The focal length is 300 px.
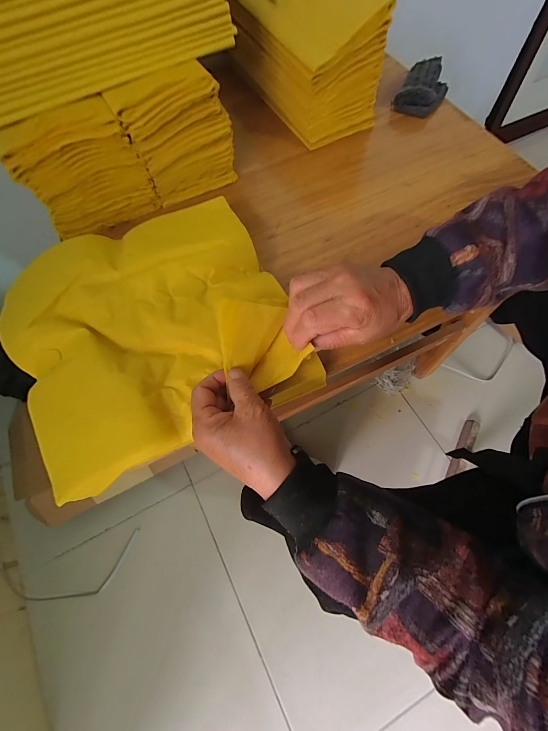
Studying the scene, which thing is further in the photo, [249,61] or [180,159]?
[249,61]

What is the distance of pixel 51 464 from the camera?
0.980ft

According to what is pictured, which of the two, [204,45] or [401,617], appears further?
[204,45]

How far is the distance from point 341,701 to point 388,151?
990 millimetres

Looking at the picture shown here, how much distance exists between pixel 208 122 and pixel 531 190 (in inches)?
14.71

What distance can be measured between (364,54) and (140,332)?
47.3cm

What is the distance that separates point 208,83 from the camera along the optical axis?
380 millimetres

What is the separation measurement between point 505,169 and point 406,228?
199 mm

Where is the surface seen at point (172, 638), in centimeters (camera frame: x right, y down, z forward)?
(-22.1, 60.4, 61.1)

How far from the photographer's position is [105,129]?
370 mm

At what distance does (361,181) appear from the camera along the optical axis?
18.37 inches

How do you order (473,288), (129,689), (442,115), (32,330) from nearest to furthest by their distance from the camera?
(473,288), (32,330), (442,115), (129,689)

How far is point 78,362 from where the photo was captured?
318mm

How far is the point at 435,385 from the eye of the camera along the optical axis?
78.2cm

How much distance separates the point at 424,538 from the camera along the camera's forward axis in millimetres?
217

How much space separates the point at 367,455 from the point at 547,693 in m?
0.604

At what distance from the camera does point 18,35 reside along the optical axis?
0.338 m

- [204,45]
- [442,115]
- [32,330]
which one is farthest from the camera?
[442,115]

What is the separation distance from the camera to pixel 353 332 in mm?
268

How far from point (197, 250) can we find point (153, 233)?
0.210 ft

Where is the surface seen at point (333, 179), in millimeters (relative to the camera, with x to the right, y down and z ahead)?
(93, -277, 470)

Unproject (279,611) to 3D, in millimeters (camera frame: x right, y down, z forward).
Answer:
(15, 539, 596)

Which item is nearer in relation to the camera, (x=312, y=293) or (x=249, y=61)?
(x=312, y=293)
